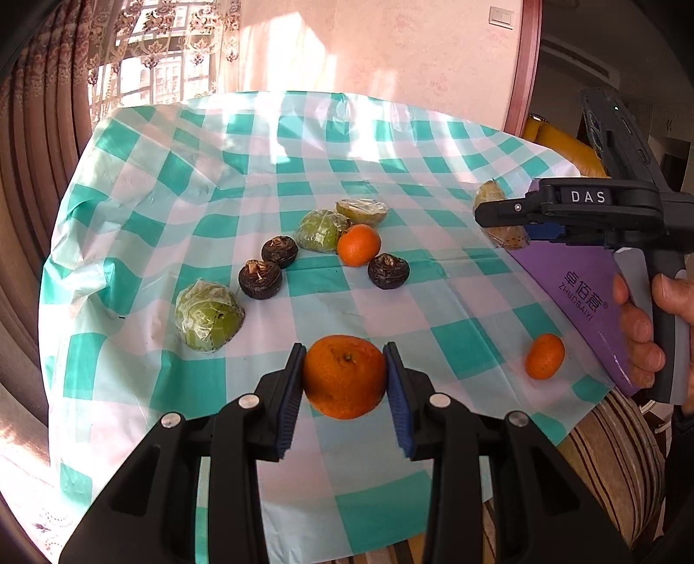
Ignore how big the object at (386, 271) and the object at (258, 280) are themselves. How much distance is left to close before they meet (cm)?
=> 8.1
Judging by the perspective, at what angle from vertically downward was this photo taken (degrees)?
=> 49
